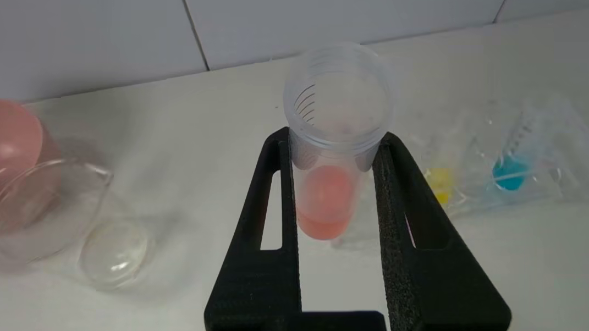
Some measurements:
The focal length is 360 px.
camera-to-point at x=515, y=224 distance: 34 cm
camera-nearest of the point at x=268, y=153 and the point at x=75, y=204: the point at x=268, y=153
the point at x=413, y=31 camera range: 47 cm
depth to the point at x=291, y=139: 12 cm
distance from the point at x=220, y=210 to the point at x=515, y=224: 29 cm
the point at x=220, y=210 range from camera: 37 cm
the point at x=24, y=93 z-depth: 45 cm
